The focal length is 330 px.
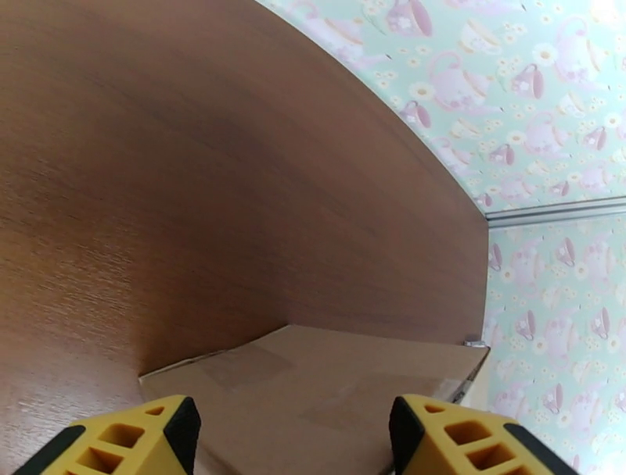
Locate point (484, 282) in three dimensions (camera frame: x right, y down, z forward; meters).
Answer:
(0.400, 0.076, 0.612)

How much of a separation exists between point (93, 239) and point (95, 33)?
0.155 m

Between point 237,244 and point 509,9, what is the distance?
1.252 ft

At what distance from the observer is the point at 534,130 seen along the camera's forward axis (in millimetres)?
393

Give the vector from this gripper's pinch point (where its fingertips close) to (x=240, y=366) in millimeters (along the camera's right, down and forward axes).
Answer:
(-37, 25, 101)

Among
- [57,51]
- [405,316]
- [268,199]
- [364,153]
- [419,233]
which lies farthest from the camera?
[419,233]

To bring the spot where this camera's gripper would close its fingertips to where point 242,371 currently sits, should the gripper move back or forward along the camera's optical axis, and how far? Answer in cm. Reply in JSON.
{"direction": "forward", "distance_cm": 9.1}

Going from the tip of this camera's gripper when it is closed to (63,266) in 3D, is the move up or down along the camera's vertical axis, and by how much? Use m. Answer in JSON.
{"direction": "up", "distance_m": 0.036}

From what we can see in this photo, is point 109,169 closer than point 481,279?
Yes

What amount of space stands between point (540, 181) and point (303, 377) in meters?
0.633

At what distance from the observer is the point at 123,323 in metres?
0.182

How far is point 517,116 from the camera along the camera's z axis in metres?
0.379

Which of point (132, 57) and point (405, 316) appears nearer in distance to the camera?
point (132, 57)

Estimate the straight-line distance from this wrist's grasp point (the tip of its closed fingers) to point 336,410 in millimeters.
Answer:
38

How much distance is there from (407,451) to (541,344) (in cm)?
70.2

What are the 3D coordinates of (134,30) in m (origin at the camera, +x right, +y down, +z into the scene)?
(-0.125, -0.166, 0.187)

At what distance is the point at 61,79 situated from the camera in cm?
15.4

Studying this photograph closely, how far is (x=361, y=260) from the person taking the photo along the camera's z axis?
13.07 inches

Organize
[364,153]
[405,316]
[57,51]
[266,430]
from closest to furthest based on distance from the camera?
1. [266,430]
2. [57,51]
3. [364,153]
4. [405,316]

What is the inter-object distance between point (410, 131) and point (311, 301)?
0.973 ft

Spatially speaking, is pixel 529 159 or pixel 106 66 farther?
pixel 529 159

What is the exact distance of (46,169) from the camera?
0.152 metres

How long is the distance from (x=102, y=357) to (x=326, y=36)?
405mm

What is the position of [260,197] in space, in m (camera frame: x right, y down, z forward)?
(-0.028, -0.038, 0.257)

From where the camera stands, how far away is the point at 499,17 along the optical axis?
237 mm

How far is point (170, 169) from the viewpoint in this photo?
21.0 centimetres

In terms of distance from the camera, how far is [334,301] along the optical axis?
0.303 m
